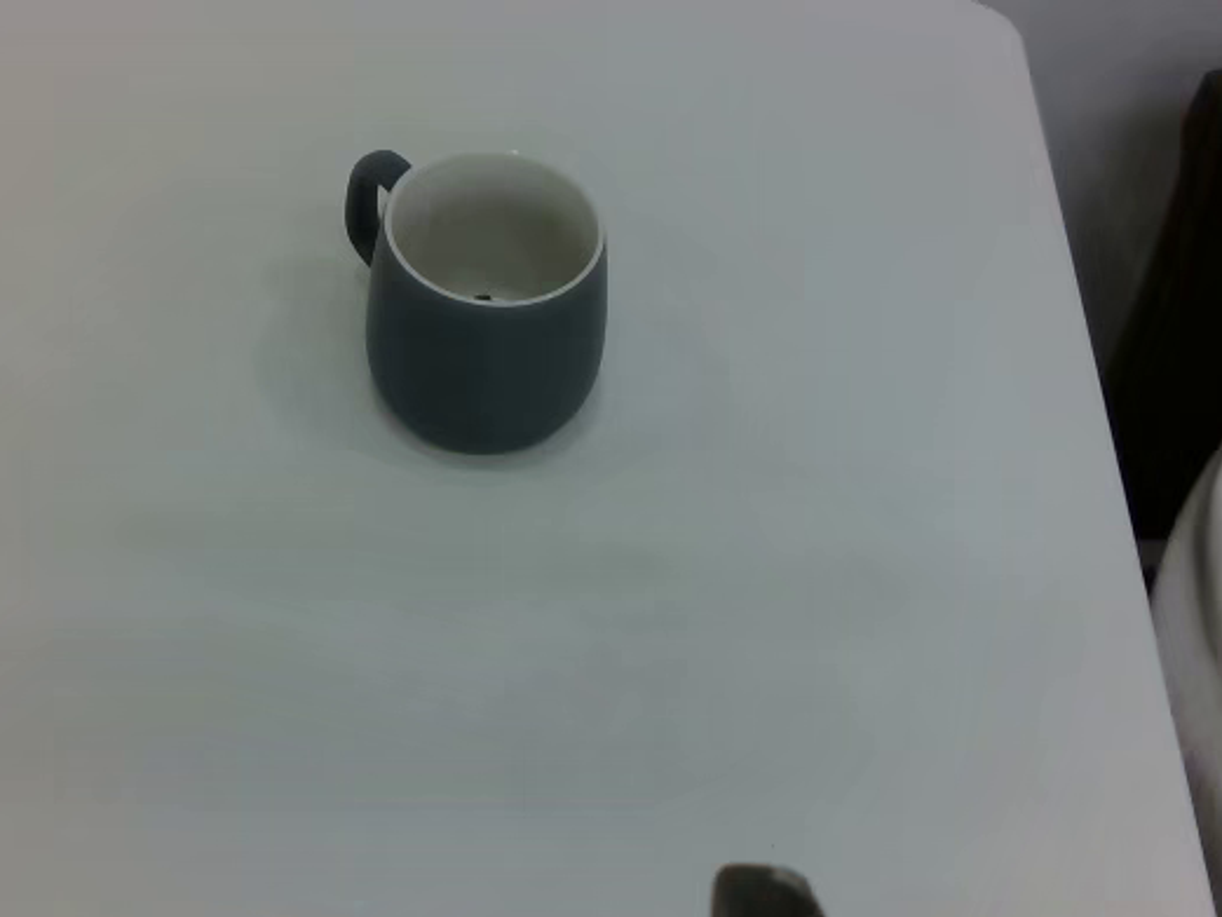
A grasp on the mug near 486,256 requires a jaw opening of about 8.7 cm.
